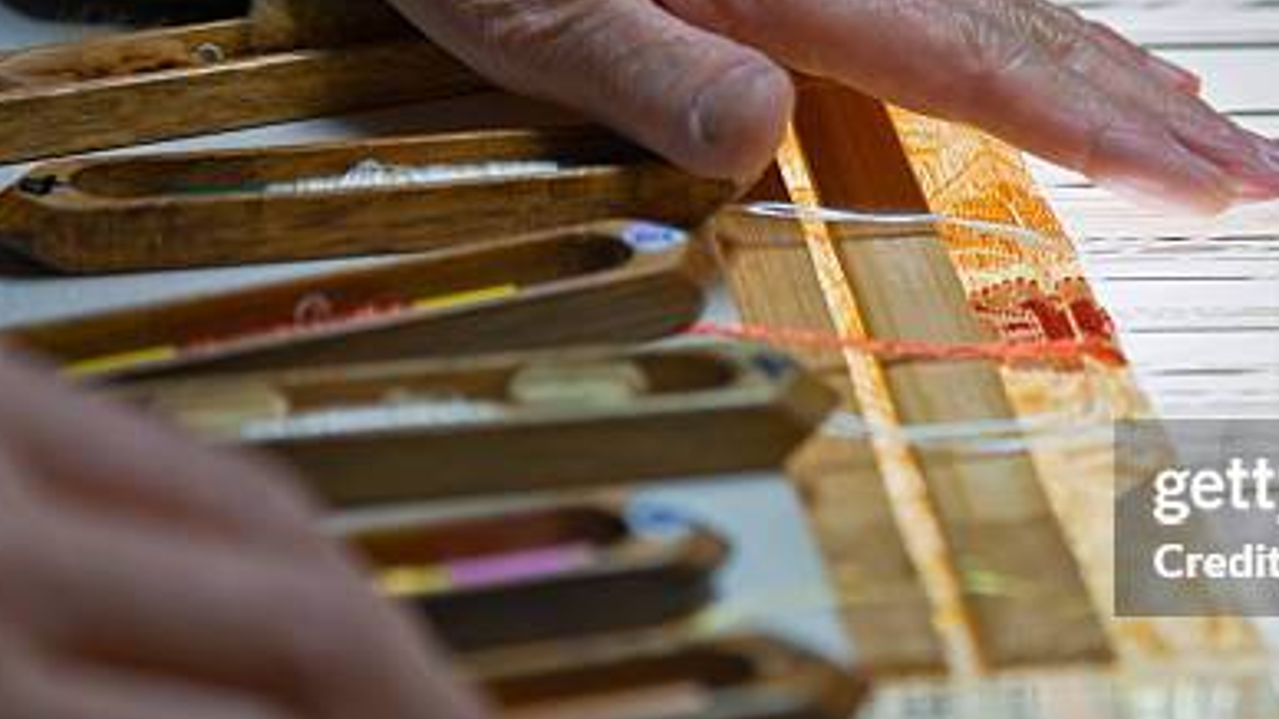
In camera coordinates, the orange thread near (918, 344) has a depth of 91.1 centimeters.
